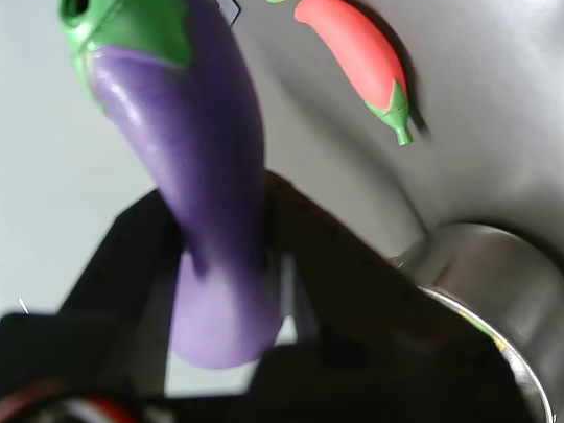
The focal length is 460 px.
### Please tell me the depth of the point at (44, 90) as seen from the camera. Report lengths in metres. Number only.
0.512

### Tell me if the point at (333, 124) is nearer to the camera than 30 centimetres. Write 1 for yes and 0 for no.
0

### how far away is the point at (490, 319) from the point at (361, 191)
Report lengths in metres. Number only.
0.211

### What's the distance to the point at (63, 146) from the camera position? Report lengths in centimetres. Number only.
52.0

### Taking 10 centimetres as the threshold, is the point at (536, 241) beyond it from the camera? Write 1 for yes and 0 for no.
1

